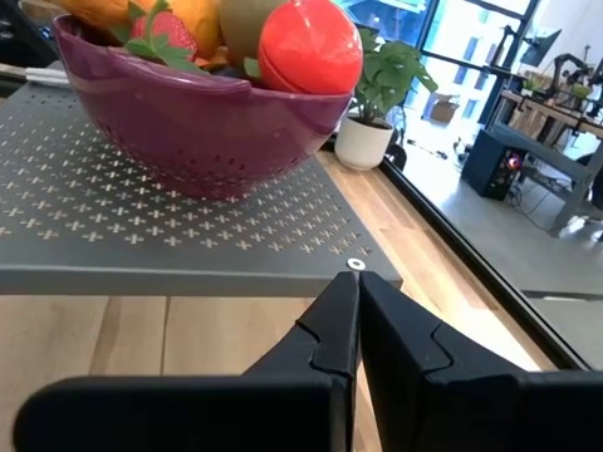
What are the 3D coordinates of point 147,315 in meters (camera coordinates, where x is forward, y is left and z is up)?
(0.327, 0.119, -0.070)

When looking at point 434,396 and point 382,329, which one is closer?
point 434,396

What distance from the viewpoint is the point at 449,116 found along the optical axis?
4.808 m

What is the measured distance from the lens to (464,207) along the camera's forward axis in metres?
3.306

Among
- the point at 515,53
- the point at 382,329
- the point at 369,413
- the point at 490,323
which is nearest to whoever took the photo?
the point at 382,329

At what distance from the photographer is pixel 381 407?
0.271 ft

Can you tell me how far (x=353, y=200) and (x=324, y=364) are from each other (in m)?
0.567

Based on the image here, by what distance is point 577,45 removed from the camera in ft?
12.043

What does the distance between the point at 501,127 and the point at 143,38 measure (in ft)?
13.927

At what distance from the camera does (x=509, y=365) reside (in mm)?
59

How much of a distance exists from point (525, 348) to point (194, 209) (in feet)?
1.178

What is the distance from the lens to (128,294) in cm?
15.9

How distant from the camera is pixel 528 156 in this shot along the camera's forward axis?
3500mm

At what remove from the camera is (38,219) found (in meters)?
0.176

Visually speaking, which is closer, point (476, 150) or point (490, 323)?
point (490, 323)

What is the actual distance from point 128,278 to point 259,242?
61 mm

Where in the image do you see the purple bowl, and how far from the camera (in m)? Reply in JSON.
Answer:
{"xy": [199, 119], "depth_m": 0.157}

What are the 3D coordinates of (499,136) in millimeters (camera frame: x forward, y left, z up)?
(3558, -1780, 808)
